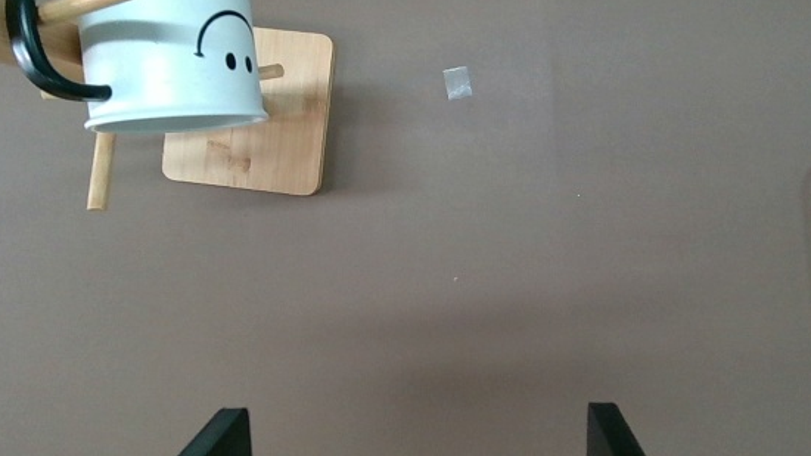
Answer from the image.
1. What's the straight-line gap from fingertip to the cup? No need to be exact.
0.22 m from the fingertips.
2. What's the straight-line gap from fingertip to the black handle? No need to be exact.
0.23 m from the fingertips.
